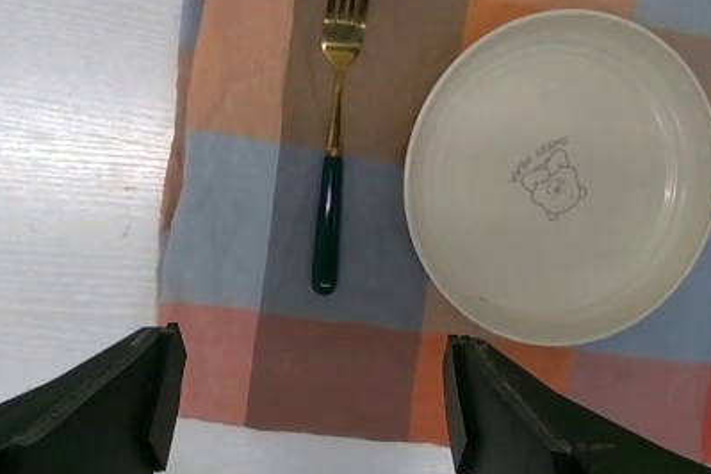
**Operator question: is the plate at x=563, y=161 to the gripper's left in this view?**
no

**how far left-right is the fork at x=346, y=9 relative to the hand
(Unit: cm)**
right by 0.9 centimeters

